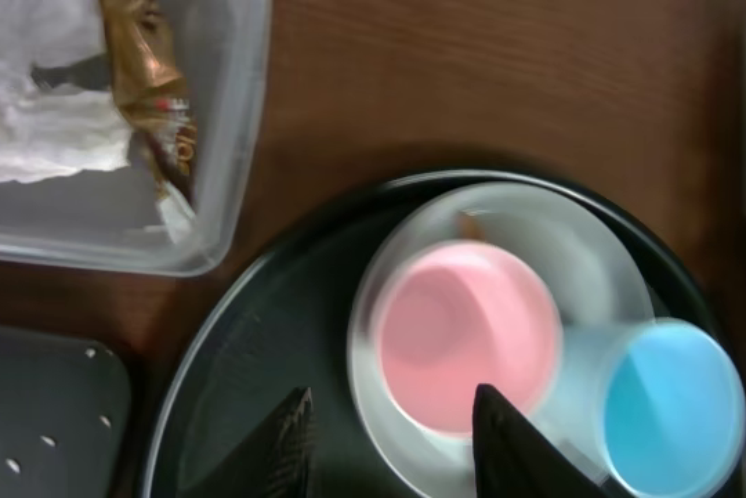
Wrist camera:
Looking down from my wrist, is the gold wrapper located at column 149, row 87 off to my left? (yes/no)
Yes.
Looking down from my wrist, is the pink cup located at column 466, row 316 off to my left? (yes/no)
No.
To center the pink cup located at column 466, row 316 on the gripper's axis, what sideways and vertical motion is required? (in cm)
4.0 cm to the right, then 7.6 cm down.
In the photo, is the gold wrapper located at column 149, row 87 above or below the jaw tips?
Above.
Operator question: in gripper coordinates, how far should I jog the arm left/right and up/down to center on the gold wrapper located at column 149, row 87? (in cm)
11.8 cm to the left, then 4.8 cm up.
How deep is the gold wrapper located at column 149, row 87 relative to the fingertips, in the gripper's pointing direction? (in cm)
15.5 cm.
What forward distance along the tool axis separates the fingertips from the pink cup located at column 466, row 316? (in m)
0.145 m.
